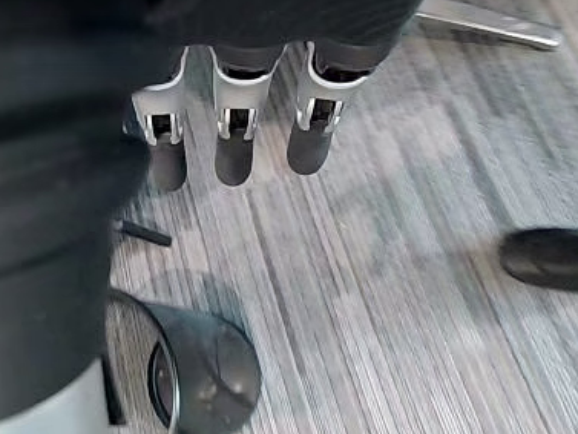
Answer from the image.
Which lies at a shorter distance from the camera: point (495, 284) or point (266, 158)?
Point (495, 284).
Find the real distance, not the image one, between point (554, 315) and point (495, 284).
~0.062 m.
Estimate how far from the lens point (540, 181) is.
~0.594 m.
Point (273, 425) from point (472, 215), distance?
~0.373 m.
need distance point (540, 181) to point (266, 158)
~0.337 m.
